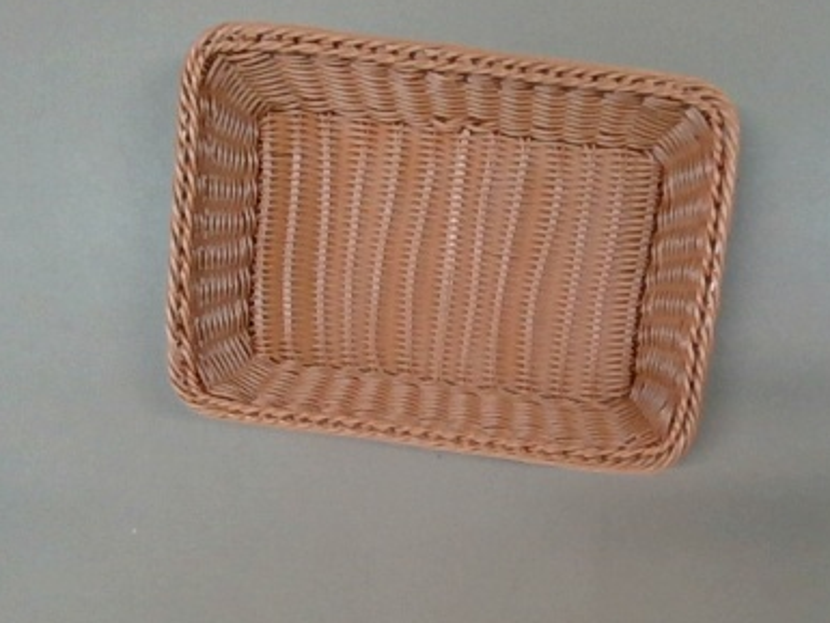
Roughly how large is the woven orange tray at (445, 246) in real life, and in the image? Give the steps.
Real size ≈ 34.3 cm
Edges: (176, 211), (719, 283)
Apparent size = √((719 - 176)² + (283 - 211)²) = 548 px
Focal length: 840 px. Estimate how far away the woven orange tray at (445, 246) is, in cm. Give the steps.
Distance from the camera = focal length · real size / apparent size = 840 · 34.3 / 548 = 52.6 cm
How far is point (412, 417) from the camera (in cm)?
55.5
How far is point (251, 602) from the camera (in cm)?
63.3
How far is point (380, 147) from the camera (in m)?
0.568
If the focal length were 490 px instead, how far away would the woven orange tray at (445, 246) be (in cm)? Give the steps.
Distance from the camera = focal length · real size / apparent size = 490 · 34.3 / 548 = 30.7 cm
